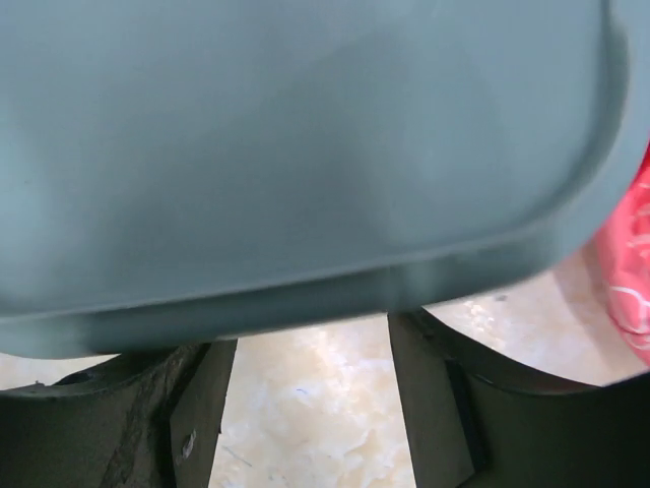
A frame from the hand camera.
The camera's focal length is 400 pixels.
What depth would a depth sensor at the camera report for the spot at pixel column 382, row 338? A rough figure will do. 25 cm.
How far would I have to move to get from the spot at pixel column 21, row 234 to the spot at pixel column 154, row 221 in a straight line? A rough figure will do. 5 cm.
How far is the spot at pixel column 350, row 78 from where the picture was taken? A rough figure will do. 15 cm.
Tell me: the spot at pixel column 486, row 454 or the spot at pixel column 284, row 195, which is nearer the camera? The spot at pixel column 486, row 454.
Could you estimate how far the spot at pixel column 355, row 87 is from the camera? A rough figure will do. 15 cm.
